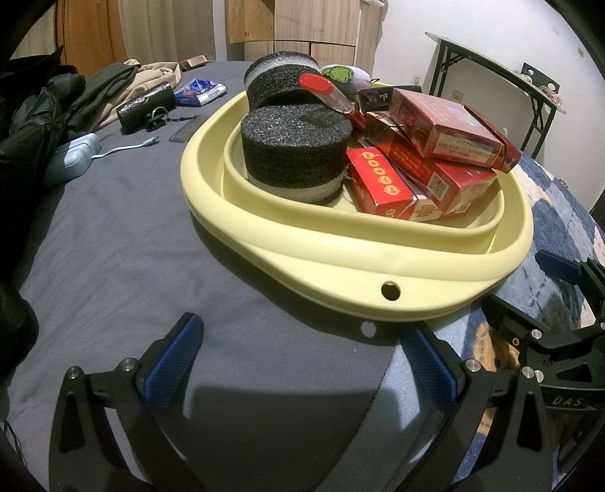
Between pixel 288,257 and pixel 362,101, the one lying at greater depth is pixel 362,101.
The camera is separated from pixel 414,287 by 7.9 cm.
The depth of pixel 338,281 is 8.2 cm.
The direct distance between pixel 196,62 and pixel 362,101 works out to 49.0 cm.
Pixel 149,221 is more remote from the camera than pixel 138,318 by 3.8 cm.
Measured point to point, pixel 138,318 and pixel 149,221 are 7.0 cm apart.
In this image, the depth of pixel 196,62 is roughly 37.6 cm.
